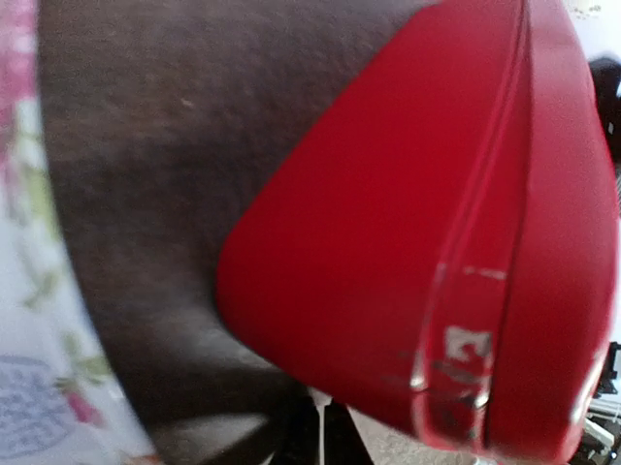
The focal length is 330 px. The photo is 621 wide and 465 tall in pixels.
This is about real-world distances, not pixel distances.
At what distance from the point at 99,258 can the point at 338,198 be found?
0.05 metres

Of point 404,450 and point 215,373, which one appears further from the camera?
point 404,450

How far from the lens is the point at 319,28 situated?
0.277ft

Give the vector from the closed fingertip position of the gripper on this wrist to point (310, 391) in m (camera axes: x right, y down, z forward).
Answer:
(-0.004, -0.006, 0.001)

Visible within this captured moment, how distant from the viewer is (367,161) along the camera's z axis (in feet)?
0.20

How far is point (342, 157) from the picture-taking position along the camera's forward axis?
0.07m

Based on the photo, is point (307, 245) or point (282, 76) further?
point (282, 76)

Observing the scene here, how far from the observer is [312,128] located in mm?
85

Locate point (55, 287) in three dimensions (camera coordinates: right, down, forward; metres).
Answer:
(-0.038, 0.006, 0.036)

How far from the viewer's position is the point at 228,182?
7.1 centimetres

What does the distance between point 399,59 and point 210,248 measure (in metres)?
0.08

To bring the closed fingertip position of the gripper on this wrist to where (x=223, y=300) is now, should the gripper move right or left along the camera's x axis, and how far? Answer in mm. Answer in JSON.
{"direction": "left", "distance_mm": 22}

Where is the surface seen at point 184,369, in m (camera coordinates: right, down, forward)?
(-0.031, 0.029, 0.067)

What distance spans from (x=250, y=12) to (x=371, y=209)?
0.06 metres

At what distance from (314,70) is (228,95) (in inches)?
1.17

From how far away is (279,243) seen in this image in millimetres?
61

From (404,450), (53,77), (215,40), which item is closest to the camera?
(53,77)

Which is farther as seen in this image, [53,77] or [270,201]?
[270,201]

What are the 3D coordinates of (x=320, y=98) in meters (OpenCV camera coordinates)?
(0.000, -0.041, 0.087)

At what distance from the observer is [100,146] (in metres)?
0.05

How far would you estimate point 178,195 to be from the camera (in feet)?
0.21

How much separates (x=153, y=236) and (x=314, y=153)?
41 millimetres

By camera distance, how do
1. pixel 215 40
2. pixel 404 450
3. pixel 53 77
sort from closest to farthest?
pixel 53 77
pixel 215 40
pixel 404 450

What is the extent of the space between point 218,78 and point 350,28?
0.06 meters

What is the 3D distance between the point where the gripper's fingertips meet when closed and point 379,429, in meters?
0.05

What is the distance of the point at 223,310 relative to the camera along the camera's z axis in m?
0.07

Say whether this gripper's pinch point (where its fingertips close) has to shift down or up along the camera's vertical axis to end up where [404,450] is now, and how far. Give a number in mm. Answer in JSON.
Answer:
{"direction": "down", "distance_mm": 58}
